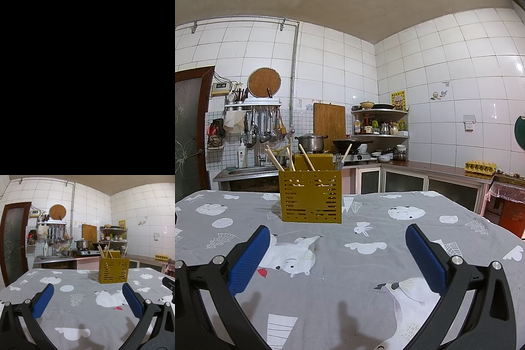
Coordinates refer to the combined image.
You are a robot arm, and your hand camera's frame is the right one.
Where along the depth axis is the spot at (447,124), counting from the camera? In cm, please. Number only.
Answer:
150.4
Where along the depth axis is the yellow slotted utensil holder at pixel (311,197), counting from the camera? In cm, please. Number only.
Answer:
37.4
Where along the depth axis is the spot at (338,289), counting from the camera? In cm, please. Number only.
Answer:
17.9
